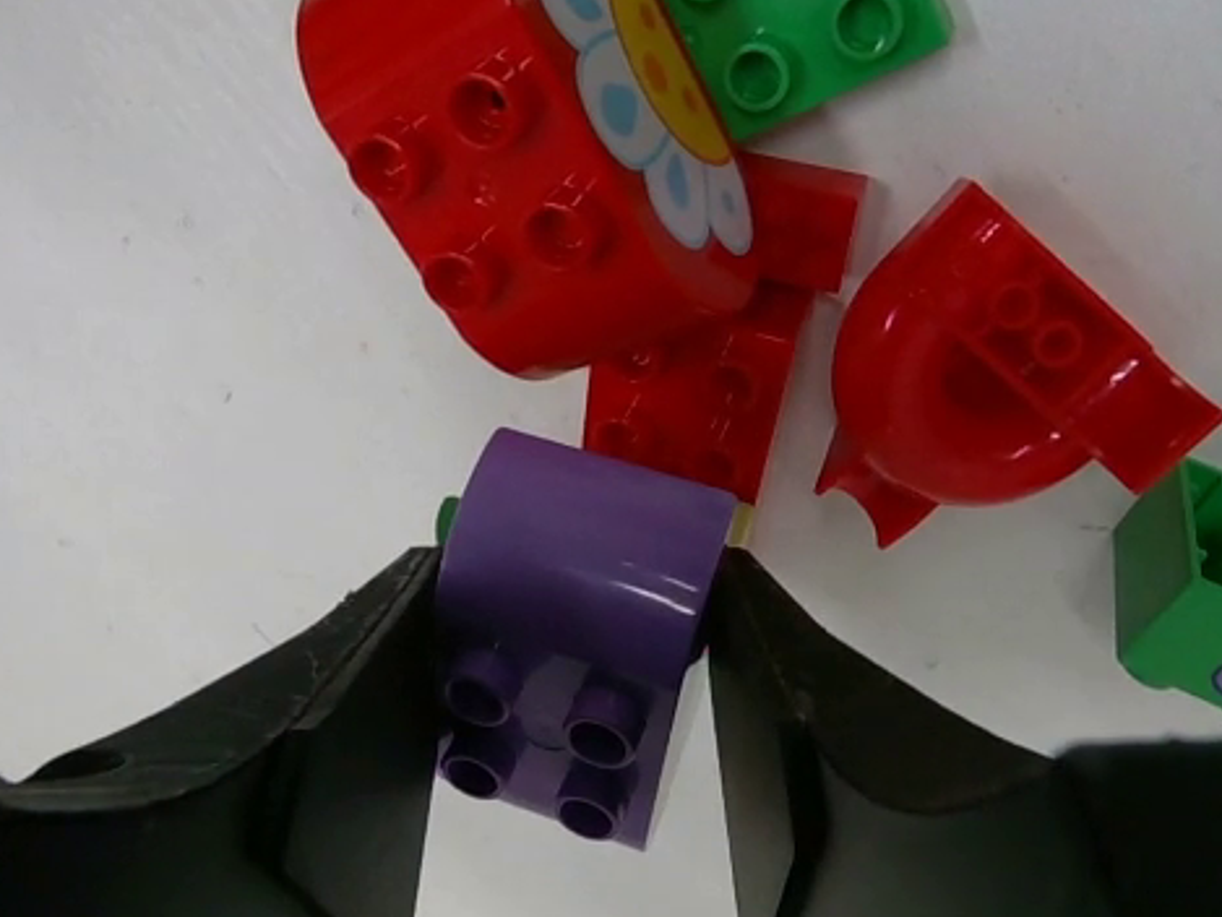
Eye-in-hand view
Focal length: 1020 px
Query: After rotating the picture half a turn, is the red lego seen at 986,373 on the right or left of the purple lego seen at 582,556?
Result: left
Query: A person stands across from the camera looking straight at it. To that person, is the red lego seen at 986,373 on the left or right side of the purple lego seen at 582,556?
Result: left
